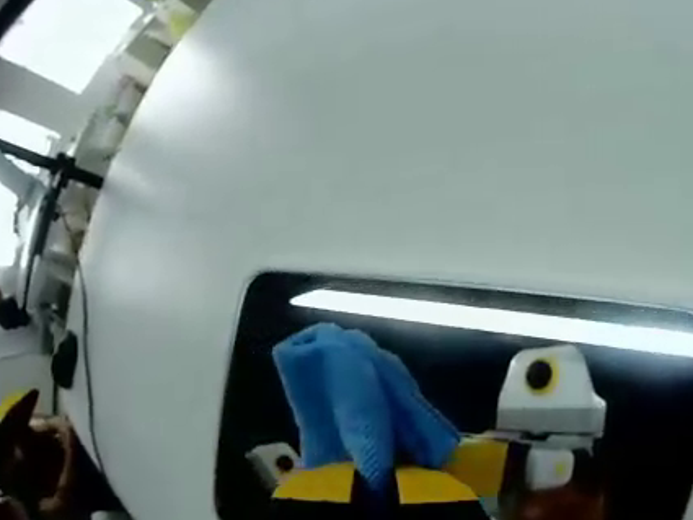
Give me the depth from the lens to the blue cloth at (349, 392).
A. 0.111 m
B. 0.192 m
A.
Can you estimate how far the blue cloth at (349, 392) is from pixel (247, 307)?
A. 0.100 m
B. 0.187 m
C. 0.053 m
A.
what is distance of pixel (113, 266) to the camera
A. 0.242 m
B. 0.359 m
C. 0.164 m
B.
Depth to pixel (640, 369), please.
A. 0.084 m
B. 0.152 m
A.
